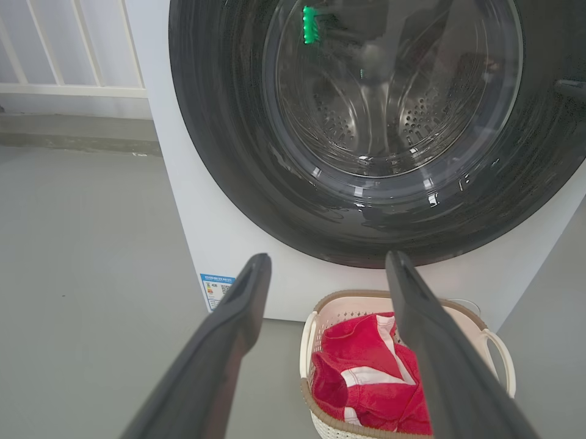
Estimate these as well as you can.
Question: Check whether the distance from the camera to pixel (x=432, y=52) exceeds 70 cm. Answer yes or no.
Answer: No.

Question: Compared with pixel (x=413, y=39), is pixel (x=505, y=242) closer to the camera? Answer yes or no.
Answer: No.

Question: What is the distance between the camera and pixel (x=527, y=30)?
Answer: Approximately 29.1 cm.

Question: How far apart are pixel (x=432, y=52) and pixel (x=413, y=39) in real space, point to point?
Answer: Approximately 2.8 cm.

Question: How far back from the lens is pixel (x=264, y=377)?
Answer: Approximately 53.2 cm.

